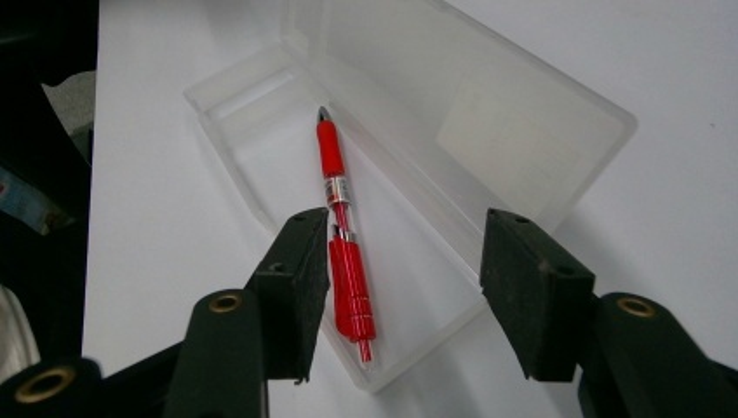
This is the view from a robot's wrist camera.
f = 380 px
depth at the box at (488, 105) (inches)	5.2
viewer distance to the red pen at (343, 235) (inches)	6.9
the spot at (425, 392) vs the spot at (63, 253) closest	spot at (425, 392)
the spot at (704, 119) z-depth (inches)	7.5
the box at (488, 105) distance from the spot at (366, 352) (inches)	4.2
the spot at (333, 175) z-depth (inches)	7.7
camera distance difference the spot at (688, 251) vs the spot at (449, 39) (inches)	0.8
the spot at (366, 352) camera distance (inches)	6.0
